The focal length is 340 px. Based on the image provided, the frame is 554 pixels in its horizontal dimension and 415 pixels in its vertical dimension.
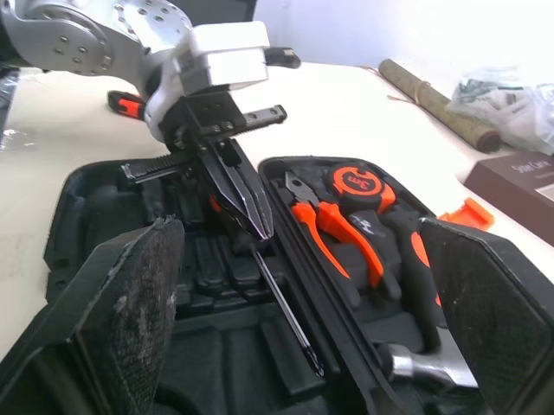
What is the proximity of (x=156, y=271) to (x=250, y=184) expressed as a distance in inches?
6.14

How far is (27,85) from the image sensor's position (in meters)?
0.427

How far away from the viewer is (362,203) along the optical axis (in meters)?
0.307

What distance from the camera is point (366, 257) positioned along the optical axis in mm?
255

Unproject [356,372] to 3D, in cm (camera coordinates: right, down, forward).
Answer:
(4.1, 8.6, 17.4)

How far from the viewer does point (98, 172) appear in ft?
0.857

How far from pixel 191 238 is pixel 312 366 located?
0.386ft

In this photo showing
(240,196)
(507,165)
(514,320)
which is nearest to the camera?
(514,320)

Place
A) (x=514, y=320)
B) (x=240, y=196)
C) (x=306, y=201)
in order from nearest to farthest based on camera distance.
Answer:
(x=514, y=320), (x=240, y=196), (x=306, y=201)

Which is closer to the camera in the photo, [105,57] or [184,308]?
[184,308]

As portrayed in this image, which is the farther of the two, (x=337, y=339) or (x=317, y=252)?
(x=317, y=252)

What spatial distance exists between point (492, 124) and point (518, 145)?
0.055 m

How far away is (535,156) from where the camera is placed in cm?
48.4

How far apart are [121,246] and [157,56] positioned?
0.703ft

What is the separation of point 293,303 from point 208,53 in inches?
5.89

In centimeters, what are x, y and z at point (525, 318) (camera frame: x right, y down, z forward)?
(4.3, 2.0, 5.8)

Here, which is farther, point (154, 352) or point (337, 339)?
point (337, 339)

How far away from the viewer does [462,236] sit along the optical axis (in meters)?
0.078

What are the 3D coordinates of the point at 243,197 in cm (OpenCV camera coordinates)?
(-2.1, -0.5, 22.0)

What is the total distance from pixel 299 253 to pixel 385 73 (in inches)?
29.10

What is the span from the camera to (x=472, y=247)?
0.241 feet

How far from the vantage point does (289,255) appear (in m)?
0.233

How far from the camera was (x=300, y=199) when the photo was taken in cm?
29.8
